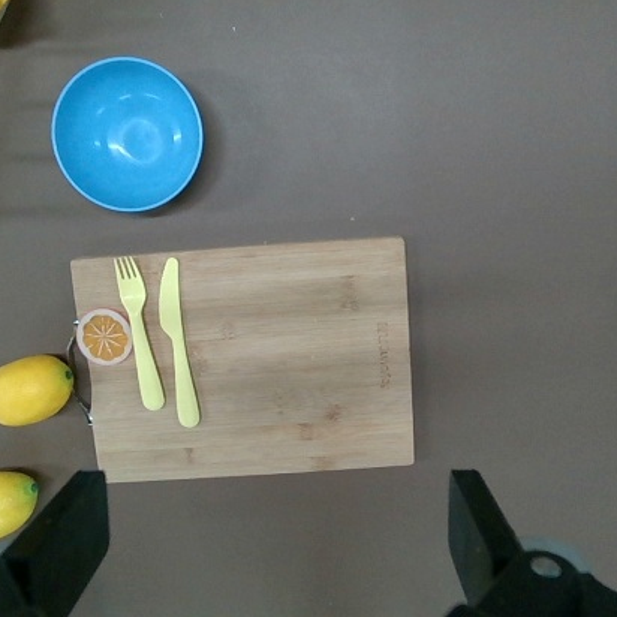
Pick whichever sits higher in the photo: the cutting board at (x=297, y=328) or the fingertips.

The cutting board at (x=297, y=328).

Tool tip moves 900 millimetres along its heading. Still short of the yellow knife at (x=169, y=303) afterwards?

No.

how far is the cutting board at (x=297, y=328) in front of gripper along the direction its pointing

41.5 centimetres.

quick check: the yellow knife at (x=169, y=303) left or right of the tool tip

Left.

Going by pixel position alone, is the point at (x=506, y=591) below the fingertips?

Yes.

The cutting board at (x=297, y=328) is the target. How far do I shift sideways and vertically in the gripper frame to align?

Left: 0.9 centimetres, down: 3.9 centimetres.

